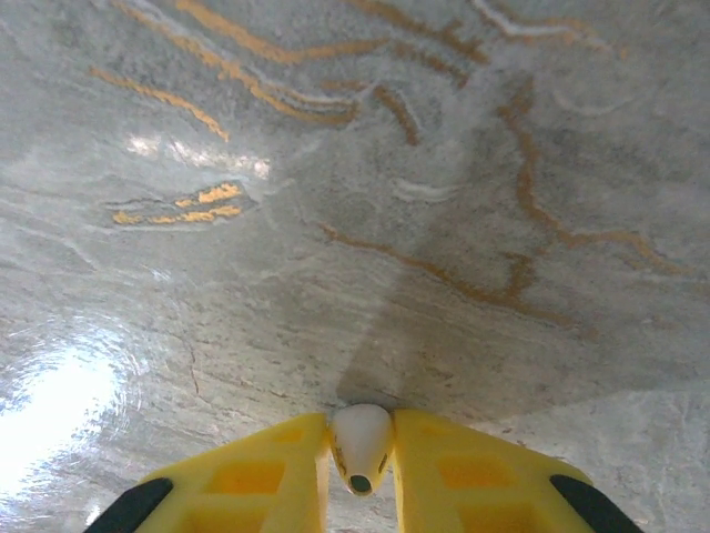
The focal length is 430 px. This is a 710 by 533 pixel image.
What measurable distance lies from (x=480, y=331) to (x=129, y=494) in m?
0.059

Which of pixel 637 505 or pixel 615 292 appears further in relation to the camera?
pixel 637 505

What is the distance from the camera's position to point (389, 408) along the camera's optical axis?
0.296ft

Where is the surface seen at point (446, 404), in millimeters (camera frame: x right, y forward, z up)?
(18, 87, -28)

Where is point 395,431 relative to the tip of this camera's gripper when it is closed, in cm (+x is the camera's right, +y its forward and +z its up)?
(0.7, -0.7, 0.2)

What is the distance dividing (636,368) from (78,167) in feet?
0.314

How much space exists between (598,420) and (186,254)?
0.083m

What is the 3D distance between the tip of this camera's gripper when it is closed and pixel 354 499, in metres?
0.038

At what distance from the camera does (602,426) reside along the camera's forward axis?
0.086 m

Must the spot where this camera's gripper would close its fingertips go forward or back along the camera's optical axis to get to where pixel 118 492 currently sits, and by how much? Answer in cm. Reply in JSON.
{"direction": "forward", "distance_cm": 4.2}

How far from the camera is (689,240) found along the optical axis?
5.9 centimetres

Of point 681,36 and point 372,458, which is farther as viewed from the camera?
point 372,458

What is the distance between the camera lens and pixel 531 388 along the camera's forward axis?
0.266ft

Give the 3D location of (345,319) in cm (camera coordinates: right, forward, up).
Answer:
(-0.2, 7.6, -0.9)

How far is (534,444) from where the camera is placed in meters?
0.092

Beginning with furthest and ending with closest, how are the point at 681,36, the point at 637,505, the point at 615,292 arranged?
1. the point at 637,505
2. the point at 615,292
3. the point at 681,36

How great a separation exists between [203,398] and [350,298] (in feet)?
0.155

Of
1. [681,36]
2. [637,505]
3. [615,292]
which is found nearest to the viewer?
[681,36]

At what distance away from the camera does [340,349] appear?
0.264ft

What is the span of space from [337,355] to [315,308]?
0.041ft

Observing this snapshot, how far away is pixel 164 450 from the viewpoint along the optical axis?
0.373 feet

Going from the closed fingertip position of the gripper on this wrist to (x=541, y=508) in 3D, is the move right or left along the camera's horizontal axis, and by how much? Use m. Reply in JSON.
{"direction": "right", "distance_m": 0.023}

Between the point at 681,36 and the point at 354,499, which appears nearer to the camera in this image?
the point at 681,36

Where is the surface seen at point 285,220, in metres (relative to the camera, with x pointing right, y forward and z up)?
(-0.011, 0.064, 0.007)

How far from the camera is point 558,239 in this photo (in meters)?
0.061

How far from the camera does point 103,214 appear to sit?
2.67 inches

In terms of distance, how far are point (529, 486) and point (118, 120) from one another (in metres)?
0.076
